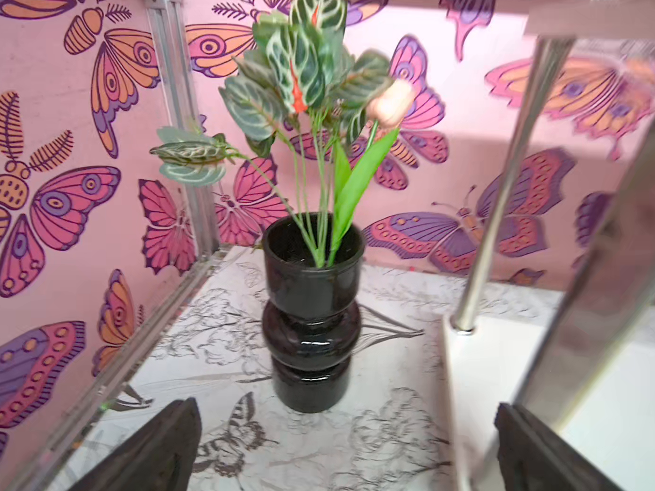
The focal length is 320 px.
farther object (the point at (387, 214) | the point at (8, 225)): The point at (387, 214).
the point at (33, 332) distance from lens: 351 millimeters.
depth order the point at (173, 141) vs the point at (478, 414) - farther: The point at (173, 141).
far object the point at (157, 220) vs the point at (491, 119): The point at (157, 220).
